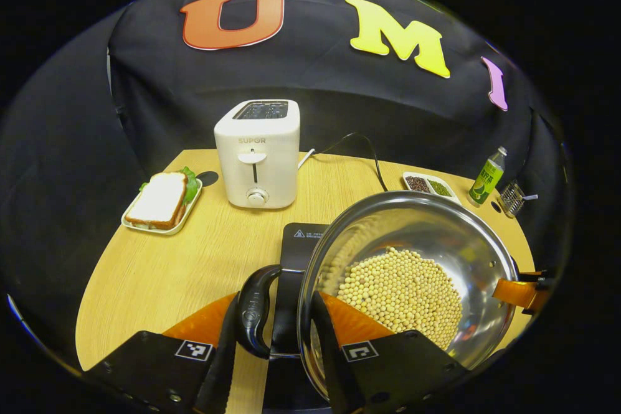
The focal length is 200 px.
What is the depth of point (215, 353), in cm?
6.5
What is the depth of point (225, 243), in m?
0.287
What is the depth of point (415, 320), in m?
0.149
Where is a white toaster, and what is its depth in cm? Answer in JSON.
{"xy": [256, 132], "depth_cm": 23.6}
